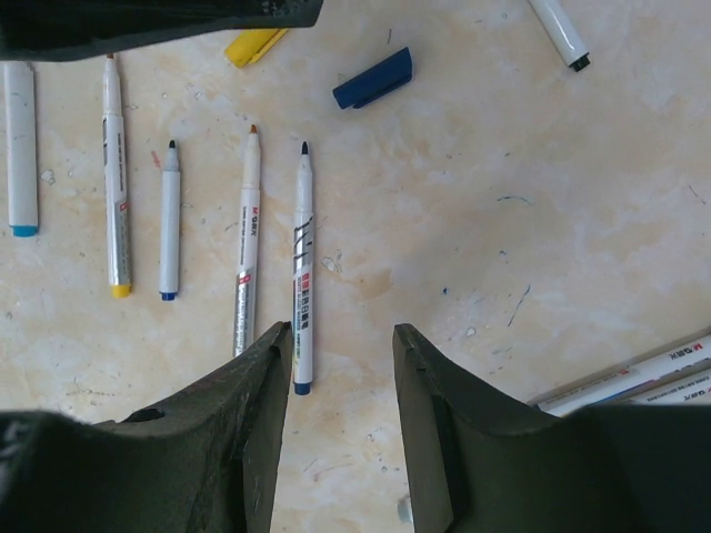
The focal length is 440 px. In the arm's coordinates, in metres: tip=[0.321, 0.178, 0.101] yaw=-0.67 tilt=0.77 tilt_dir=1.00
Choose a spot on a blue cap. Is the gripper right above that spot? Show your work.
Blue cap: pixel (391, 72)
Spot straight below the gripper: (362, 290)
Gap right in the picture ≈ 0.013 m
Gap up in the picture ≈ 0.109 m
Picture right, in the arm's axes = (cos(yaw), sin(yaw)) = (cos(-0.67), sin(-0.67)) = (0.784, -0.621)
Picture up, in the arm's axes = (-sin(yaw), cos(yaw)) = (0.621, 0.784)
Move = gap right * picture right + gap up * picture up = 0.013 * (0.784, -0.621) + 0.109 * (0.621, 0.784) = (0.078, 0.077) m
Goal = tip + move = (0.321, 0.178) + (0.078, 0.077) = (0.399, 0.255) m
Distance to move = sqrt(0.078^2 + 0.077^2) = 0.110 m
Lined up (within 0.02 m)? 0.110 >= 0.02, so no
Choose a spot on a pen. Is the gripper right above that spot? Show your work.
Pen: pixel (304, 177)
Spot straight below the gripper: (362, 290)
Gap right in the picture ≈ -0.031 m
Gap up in the picture ≈ 0.060 m
Picture right, in the arm's axes = (cos(yaw), sin(yaw)) = (cos(-0.67), sin(-0.67)) = (0.784, -0.621)
Picture up, in the arm's axes = (-sin(yaw), cos(yaw)) = (0.621, 0.784)
Move = gap right * picture right + gap up * picture up = -0.031 * (0.784, -0.621) + 0.060 * (0.621, 0.784) = (0.013, 0.066) m
Goal = tip + move = (0.321, 0.178) + (0.013, 0.066) = (0.334, 0.244) m
Distance to move = sqrt(0.013^2 + 0.066^2) = 0.067 m
Lined up (within 0.02 m)? 0.067 >= 0.02, so no
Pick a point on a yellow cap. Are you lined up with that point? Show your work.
Yellow cap: pixel (252, 43)
Spot straight below the gripper: (362, 290)
Gap right in the picture ≈ -0.056 m
Gap up in the picture ≈ 0.125 m
Picture right, in the arm's axes = (cos(yaw), sin(yaw)) = (cos(-0.67), sin(-0.67)) = (0.784, -0.621)
Picture up, in the arm's axes = (-sin(yaw), cos(yaw)) = (0.621, 0.784)
Move = gap right * picture right + gap up * picture up = -0.056 * (0.784, -0.621) + 0.125 * (0.621, 0.784) = (0.034, 0.133) m
Goal = tip + move = (0.321, 0.178) + (0.034, 0.133) = (0.355, 0.311) m
Distance to move = sqrt(0.034^2 + 0.133^2) = 0.137 m
Lined up (within 0.02 m)? 0.137 >= 0.02, so no
